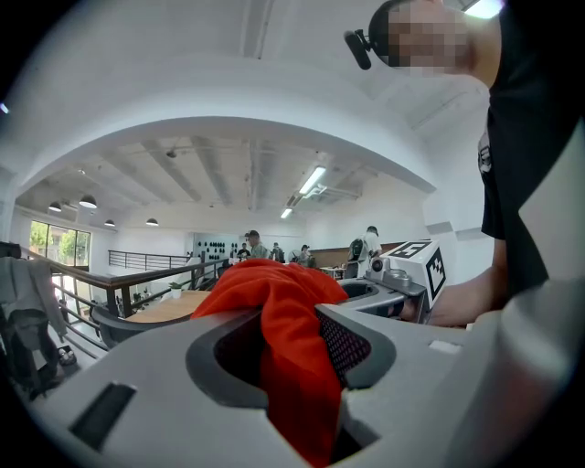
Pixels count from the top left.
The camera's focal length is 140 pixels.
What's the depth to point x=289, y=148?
Its depth is about 2.812 meters.
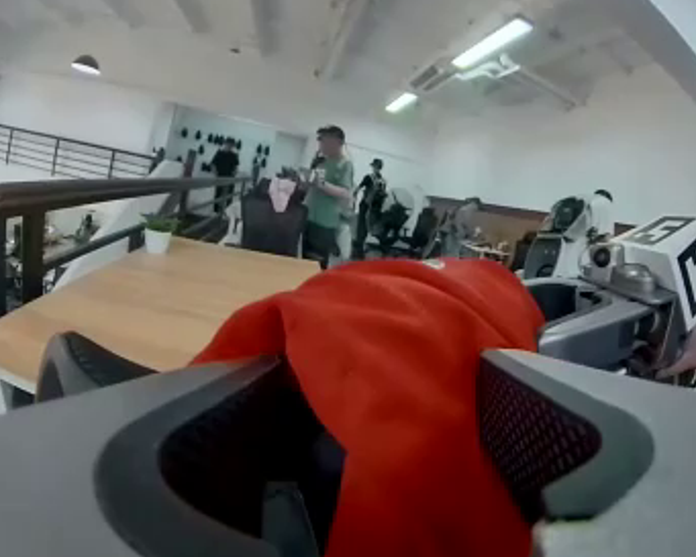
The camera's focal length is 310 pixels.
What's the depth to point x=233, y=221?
Its depth is about 3.368 meters.
